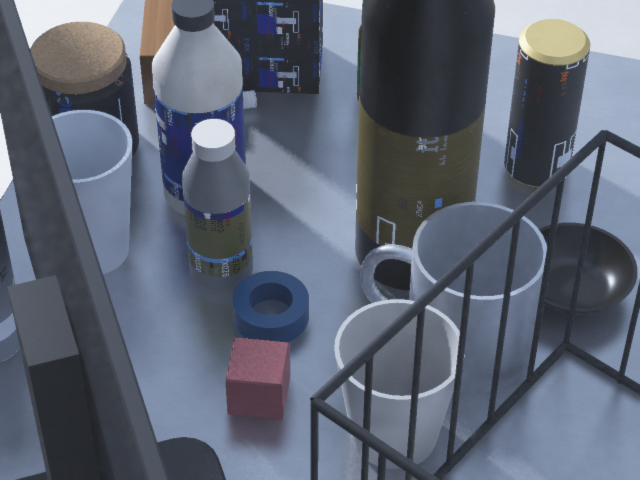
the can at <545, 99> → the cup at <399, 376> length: 25.0 cm
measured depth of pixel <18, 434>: 107.4 cm
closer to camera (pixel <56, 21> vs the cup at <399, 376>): the cup at <399, 376>
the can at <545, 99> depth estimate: 117.3 cm
